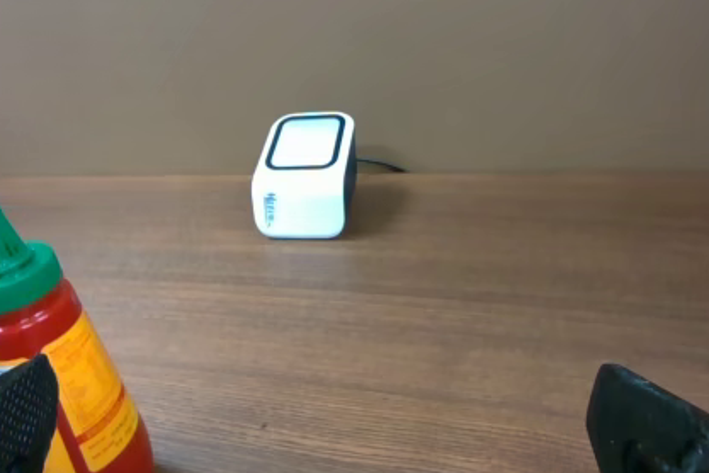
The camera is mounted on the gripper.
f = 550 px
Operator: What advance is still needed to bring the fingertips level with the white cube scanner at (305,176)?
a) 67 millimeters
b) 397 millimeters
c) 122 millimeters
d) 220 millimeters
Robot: b)
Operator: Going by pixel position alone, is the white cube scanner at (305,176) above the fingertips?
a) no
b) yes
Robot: b)
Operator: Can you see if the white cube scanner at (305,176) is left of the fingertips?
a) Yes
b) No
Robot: a)
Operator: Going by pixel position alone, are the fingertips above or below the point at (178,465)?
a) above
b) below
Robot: a)
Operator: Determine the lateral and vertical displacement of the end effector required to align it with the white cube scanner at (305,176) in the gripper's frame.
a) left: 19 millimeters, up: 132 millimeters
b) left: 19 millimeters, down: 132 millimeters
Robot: b)
